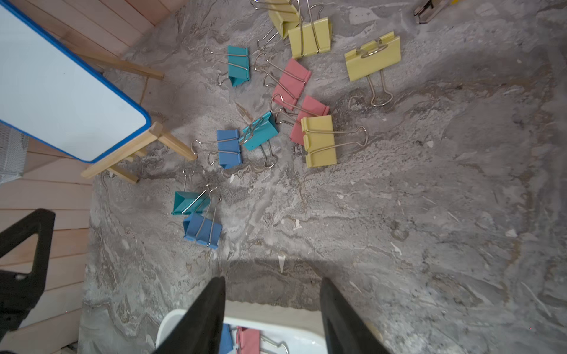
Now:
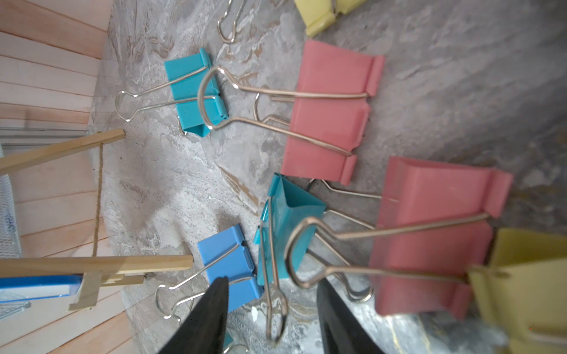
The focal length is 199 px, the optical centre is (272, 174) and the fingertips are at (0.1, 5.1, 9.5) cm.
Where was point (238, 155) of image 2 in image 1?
[248, 98]
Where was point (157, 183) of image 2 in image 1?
[183, 111]
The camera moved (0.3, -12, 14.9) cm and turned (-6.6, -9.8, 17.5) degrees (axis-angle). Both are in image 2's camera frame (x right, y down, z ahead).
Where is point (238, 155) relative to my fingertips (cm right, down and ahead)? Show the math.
Match in image 1: (248, 98)
Lens distortion: small, but non-square pixels can throw off triangulation
Estimated depth ≈ 14.2 cm
Right of the camera = (x − centre x) × depth ÷ focal length = (238 − 272) × 14.2 ÷ 199 = -2.4 cm
Down from the camera = (y − centre y) × depth ÷ focal length = (155 − 174) × 14.2 ÷ 199 = -1.4 cm
From the fingertips = (right, down, depth) − fingertips = (-2.4, -1.4, 14.2) − (0.1, 5.1, 9.5) = (-2.5, -6.5, 4.7) cm
Between the fingers? no
